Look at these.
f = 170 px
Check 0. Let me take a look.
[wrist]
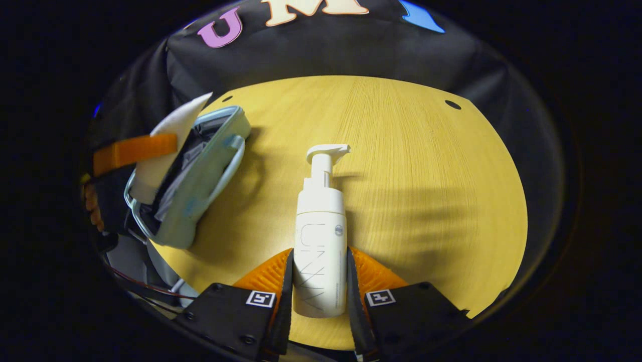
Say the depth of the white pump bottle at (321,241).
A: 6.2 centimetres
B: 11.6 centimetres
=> B
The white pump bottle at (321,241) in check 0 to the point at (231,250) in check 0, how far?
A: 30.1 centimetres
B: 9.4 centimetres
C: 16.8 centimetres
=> C
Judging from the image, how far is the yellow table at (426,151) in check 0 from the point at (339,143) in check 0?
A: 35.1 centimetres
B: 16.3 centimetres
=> B
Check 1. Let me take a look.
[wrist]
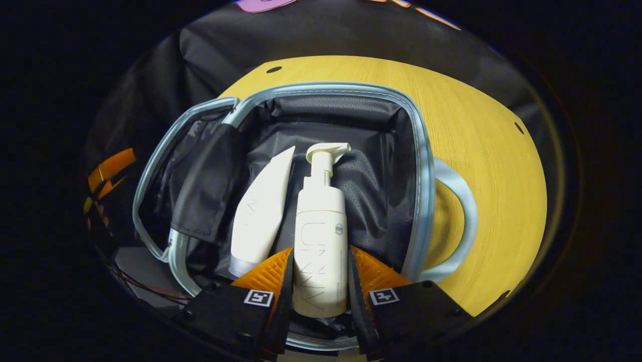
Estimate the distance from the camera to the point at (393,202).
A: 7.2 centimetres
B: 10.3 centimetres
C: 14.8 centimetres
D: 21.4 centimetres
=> C
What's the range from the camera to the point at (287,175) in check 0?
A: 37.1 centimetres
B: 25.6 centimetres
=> B
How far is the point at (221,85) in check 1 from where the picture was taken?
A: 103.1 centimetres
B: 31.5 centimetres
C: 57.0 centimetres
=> C
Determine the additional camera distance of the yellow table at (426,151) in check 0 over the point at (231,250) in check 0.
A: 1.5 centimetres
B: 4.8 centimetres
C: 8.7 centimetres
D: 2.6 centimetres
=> B
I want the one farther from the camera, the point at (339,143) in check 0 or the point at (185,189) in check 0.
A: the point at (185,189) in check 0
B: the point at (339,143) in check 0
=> B
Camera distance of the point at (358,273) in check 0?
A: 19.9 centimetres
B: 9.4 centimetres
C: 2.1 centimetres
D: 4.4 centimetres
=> B
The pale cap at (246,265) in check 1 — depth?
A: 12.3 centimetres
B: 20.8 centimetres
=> A
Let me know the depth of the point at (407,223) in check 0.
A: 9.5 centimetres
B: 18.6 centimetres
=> B
